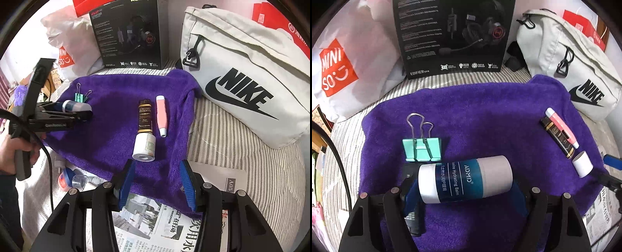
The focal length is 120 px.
Query: Is it more than 30cm from the camera to the green binder clip at (422, 149)?
Result: no
Query: From the camera, how far is the purple towel at (486, 116)? Reply in plain English.
Result: From where the picture was taken, the purple towel at (486, 116) is about 16.3cm away.
Query: what is distance of the black flat bar at (413, 219) to the camera
Reply in plain English.
Result: The black flat bar at (413, 219) sits 8.7cm from the camera.
Query: What distance is there between the black headset box at (453, 37) and the purple towel at (486, 116)? Reply in plain English.
Result: The distance of the black headset box at (453, 37) from the purple towel at (486, 116) is about 15.6cm.
